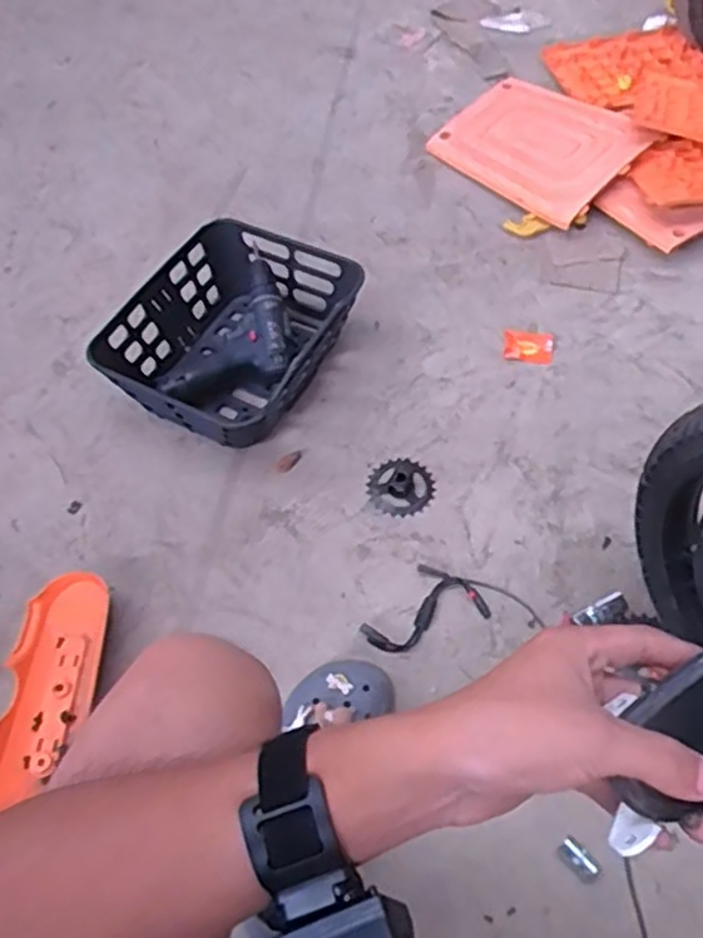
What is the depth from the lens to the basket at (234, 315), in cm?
108.2
